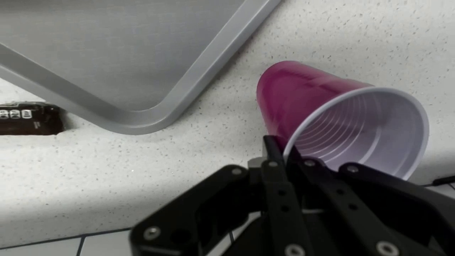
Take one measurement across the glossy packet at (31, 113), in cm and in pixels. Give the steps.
Actual size ≈ 3.2 cm
Edge pixels: (31, 101), (31, 134)
Apparent size = 134 - 101 = 33 px
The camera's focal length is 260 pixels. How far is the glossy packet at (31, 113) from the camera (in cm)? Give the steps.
Distance = focal length * actual size / apparent size = 260 * 3.2 / 33 = 25.2 cm
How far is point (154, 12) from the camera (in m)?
0.23
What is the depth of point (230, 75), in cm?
27.5
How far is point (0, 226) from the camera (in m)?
0.33
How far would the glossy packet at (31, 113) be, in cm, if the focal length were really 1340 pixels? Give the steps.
Distance = focal length * actual size / apparent size = 1340 * 3.2 / 33 = 129.9 cm
